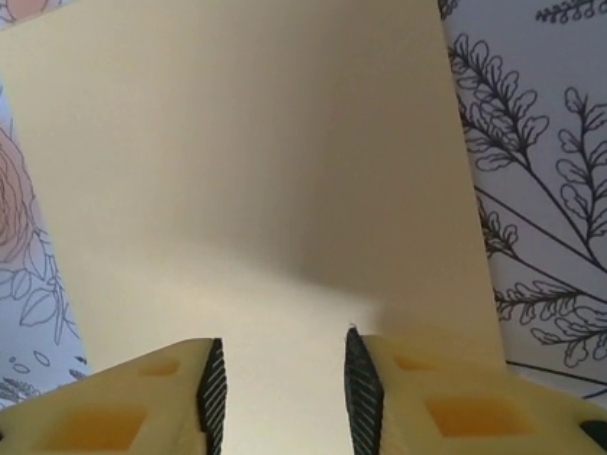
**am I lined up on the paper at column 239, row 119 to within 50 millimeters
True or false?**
true

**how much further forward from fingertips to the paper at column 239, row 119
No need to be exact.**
around 1 inch

